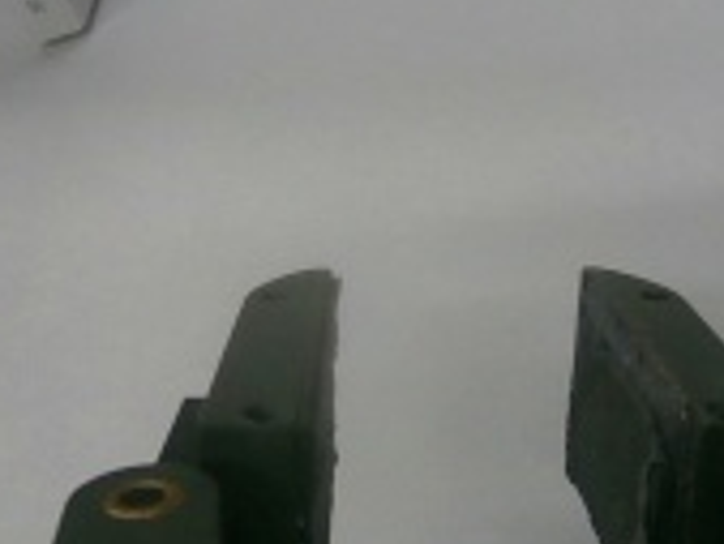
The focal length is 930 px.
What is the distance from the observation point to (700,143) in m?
0.165

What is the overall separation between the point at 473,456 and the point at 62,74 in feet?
0.556

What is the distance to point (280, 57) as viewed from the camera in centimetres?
22.4

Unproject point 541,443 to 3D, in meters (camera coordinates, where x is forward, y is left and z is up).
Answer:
(0.143, -0.028, -0.026)

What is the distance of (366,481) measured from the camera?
0.150m

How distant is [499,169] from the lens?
17.9cm

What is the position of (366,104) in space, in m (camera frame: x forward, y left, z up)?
(0.203, -0.001, 0.036)

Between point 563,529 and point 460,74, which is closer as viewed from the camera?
point 563,529

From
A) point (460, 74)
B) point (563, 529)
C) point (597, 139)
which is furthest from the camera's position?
point (460, 74)

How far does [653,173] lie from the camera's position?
16.5 centimetres

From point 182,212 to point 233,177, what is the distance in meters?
0.013

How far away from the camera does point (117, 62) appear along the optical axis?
0.249 m

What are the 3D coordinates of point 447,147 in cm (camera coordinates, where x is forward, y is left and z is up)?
(18.7, -1.7, 2.5)

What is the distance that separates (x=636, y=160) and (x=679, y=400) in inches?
4.04

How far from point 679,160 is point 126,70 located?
146 mm

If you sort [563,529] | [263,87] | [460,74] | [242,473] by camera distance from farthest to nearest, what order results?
[263,87], [460,74], [563,529], [242,473]

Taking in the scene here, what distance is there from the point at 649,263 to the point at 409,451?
0.166 feet

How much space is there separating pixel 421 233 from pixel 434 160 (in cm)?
1.8

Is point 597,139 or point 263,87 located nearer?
point 597,139

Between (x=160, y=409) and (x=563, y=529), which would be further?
(x=160, y=409)

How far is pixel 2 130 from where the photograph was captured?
250mm

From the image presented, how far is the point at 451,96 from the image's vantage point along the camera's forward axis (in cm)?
19.5

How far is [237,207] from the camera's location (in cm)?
19.9
